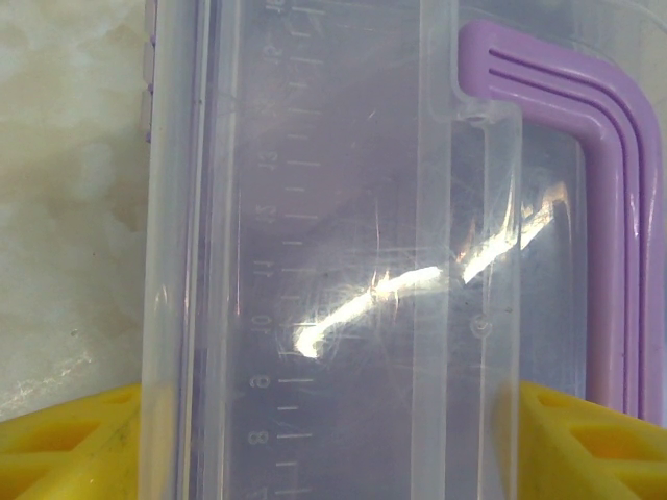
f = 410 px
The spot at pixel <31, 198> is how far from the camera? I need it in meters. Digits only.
0.165
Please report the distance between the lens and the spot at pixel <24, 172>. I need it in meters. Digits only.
0.164
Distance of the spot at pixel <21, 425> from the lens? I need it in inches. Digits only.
2.7
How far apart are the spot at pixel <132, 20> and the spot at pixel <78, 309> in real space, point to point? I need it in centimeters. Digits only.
12.9
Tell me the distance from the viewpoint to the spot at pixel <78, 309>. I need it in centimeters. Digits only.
17.0
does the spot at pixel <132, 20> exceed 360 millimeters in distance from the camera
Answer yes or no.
No.
